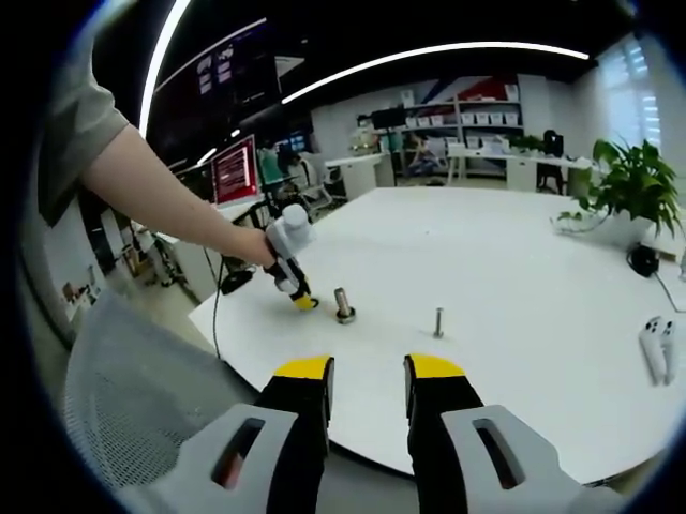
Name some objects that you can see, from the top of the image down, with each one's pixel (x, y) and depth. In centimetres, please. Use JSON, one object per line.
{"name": "white storage box", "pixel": [511, 91], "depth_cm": 299.9}
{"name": "white storage box", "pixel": [496, 118], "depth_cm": 351.8}
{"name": "white storage box", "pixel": [511, 119], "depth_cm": 331.2}
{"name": "white storage box", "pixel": [467, 119], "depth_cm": 391.5}
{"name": "white storage box", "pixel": [473, 142], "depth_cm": 411.9}
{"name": "white desk", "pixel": [521, 170], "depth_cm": 211.4}
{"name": "white desk", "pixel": [360, 175], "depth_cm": 368.9}
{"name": "white desk", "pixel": [200, 270], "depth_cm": 185.5}
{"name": "metal bolt", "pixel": [345, 313], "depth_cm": 39.8}

